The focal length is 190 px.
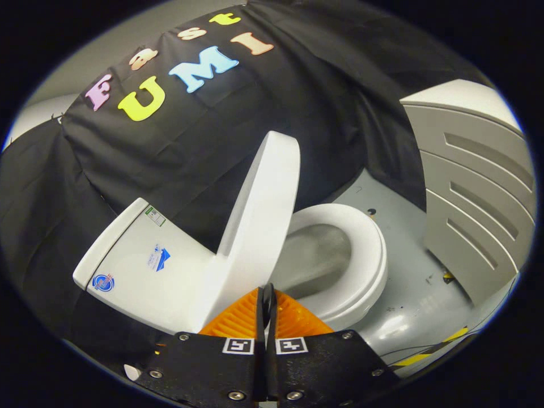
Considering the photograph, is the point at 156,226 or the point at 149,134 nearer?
the point at 156,226

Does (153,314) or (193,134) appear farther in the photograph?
(193,134)

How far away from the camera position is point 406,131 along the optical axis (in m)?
0.693

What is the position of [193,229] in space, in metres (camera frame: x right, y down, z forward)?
(-0.479, 0.177, 1.053)

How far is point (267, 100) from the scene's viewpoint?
90.6 cm

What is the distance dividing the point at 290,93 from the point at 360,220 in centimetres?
97.0

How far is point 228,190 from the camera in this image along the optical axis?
1024 millimetres

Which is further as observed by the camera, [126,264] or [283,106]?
[283,106]

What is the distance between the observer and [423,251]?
0.500 m

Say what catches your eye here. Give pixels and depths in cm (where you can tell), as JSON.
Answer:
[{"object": "tank", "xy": [139, 260], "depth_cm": 32.5}, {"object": "grey floor", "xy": [411, 306], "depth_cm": 36.5}, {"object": "toilet lid", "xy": [260, 209]}, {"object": "bowl", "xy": [317, 258]}, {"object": "seat", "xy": [362, 260], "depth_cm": 28.5}, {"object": "grey slatted cabinet", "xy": [473, 192]}]

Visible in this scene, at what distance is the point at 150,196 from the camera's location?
937 millimetres

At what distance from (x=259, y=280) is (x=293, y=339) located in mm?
71

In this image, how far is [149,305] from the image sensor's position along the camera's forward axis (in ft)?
0.883

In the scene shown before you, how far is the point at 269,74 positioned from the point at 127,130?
0.951 m

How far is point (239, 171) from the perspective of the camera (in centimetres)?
100.2

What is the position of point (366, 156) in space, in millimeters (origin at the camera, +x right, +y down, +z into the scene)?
(603, -355, 1039)

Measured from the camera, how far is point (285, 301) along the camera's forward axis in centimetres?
11.2

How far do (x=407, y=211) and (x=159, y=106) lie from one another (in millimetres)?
1497
